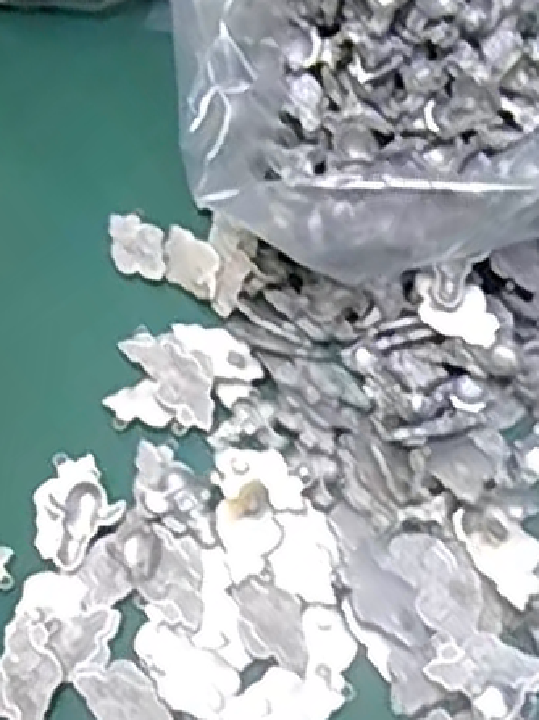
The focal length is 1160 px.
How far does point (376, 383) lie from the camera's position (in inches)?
17.69

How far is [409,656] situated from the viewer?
0.401 meters

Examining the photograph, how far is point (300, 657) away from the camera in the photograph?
1.317 ft

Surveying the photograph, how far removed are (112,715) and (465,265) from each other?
20.3cm

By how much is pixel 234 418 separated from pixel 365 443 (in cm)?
5.1

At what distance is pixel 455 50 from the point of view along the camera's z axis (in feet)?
1.337

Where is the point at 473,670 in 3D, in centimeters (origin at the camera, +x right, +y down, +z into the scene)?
(6.6, 10.0, 39.3)

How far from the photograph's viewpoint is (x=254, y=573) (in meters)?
0.413

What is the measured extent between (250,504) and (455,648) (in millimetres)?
85

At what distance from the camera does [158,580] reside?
16.24 inches

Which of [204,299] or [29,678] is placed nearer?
[29,678]

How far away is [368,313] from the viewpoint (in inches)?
18.30

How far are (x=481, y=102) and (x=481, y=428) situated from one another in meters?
0.121

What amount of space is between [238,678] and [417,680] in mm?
59

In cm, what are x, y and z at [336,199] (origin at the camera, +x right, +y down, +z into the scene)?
(2.5, -5.9, 42.2)

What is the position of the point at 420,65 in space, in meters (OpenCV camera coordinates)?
(0.054, -0.105, 0.409)

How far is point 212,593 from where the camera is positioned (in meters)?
0.411

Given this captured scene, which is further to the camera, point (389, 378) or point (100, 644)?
point (389, 378)

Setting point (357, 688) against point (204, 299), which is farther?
point (204, 299)

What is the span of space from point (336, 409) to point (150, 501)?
0.255 ft

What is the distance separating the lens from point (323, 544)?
422 millimetres
